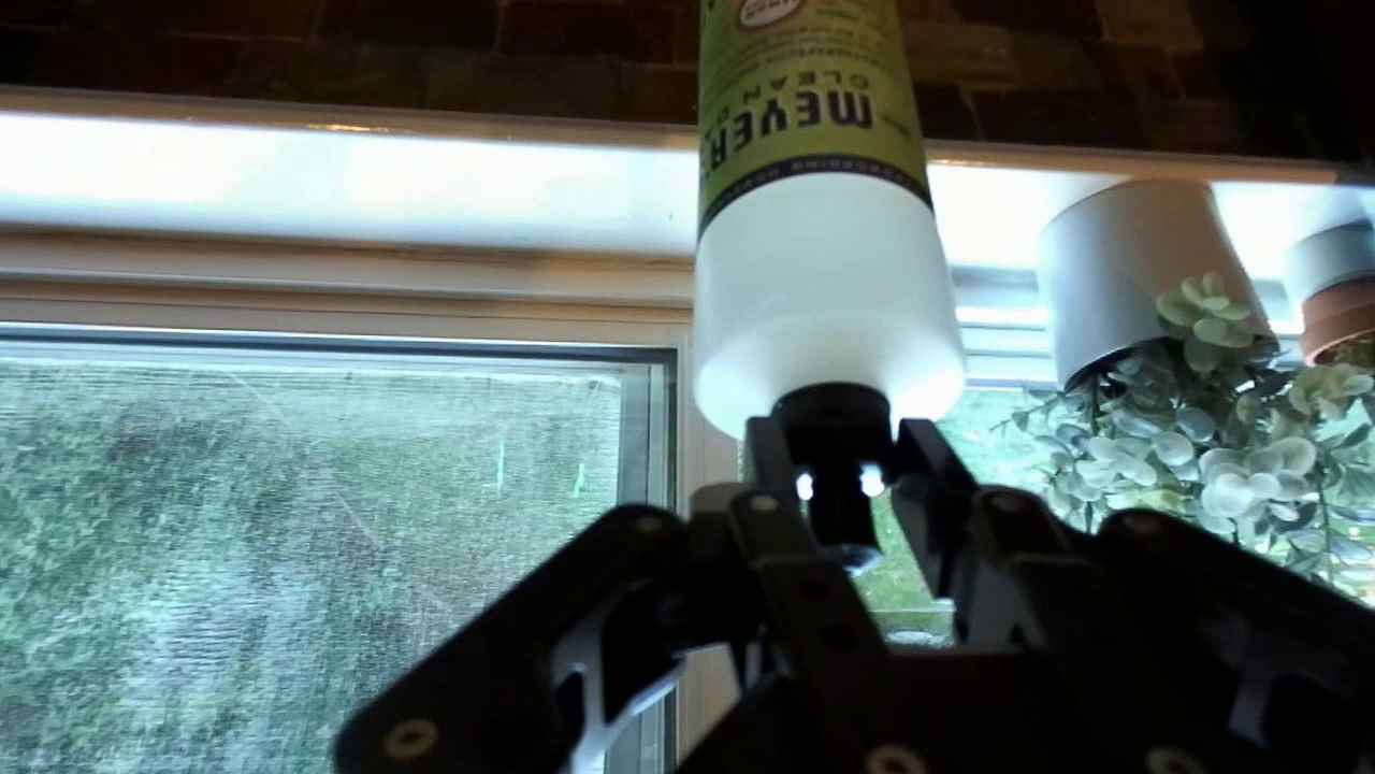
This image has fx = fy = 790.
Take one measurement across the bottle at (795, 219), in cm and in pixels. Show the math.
Physical size ≈ 5.5 cm
Edges: (699, 219), (934, 219)
Size in the image = 934 - 699 = 235 px
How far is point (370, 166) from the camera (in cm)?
39.1
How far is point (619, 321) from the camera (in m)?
0.466
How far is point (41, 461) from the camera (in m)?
0.451
